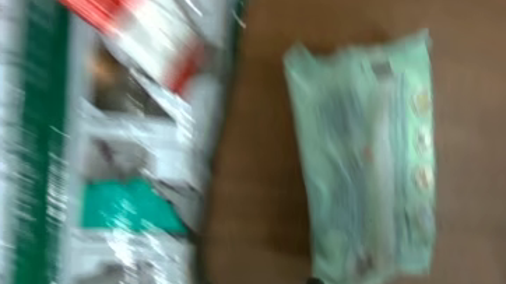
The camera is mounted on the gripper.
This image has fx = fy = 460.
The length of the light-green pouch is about 5 inches.
